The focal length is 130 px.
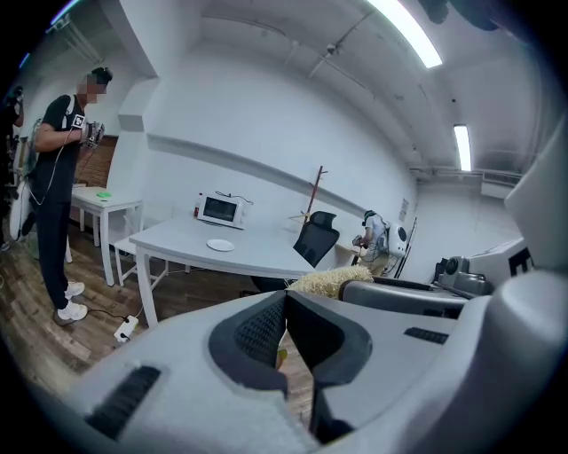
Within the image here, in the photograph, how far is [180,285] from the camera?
43.54 inches

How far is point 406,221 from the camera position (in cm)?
272.0

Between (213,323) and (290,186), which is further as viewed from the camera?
(290,186)

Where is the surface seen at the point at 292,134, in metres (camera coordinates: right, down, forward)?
(0.099, -1.122, 1.445)

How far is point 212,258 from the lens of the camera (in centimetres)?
53.4

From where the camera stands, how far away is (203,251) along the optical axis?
0.564 meters

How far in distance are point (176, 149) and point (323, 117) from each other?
1.931m

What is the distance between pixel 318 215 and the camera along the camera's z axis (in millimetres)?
1374

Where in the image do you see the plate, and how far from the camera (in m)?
(220, 246), 0.657 m

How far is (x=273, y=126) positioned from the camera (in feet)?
4.440

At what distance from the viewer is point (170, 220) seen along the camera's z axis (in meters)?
0.789

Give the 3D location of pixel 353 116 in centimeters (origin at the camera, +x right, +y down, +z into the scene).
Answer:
(112.1, -177.3, 165.9)

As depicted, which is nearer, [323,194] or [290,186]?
[290,186]

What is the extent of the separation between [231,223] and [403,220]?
372.2cm

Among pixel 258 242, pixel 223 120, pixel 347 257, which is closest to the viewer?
pixel 258 242

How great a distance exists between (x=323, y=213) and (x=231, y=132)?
1323mm

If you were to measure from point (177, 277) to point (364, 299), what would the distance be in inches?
68.79

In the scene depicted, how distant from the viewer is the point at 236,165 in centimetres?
144.5
